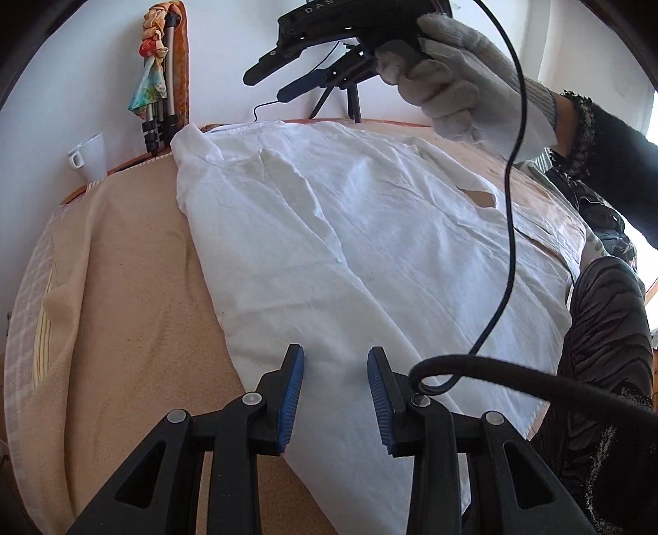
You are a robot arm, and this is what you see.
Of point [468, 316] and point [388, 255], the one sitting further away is point [388, 255].
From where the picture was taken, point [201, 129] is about 41.1 centimetres away.
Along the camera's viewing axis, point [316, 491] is 8.7 centimetres out.
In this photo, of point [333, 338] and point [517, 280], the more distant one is point [517, 280].
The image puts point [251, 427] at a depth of 6.6 centimetres.
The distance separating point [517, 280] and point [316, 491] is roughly 24.0 centimetres.
